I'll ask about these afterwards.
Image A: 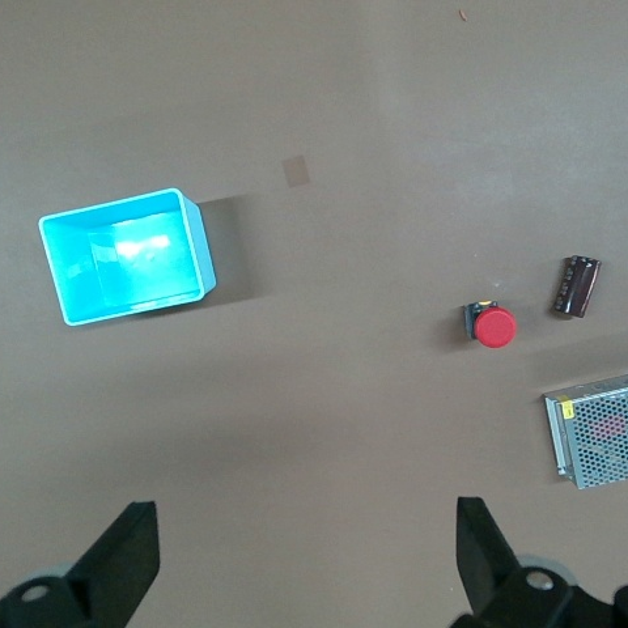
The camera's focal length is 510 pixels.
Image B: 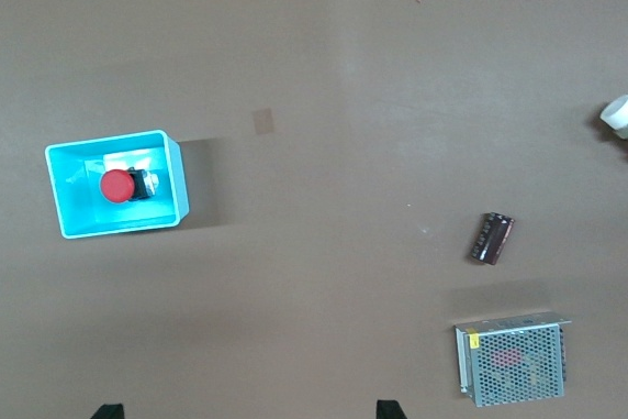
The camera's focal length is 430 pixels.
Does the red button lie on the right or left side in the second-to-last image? Right.
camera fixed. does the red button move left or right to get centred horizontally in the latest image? Right.
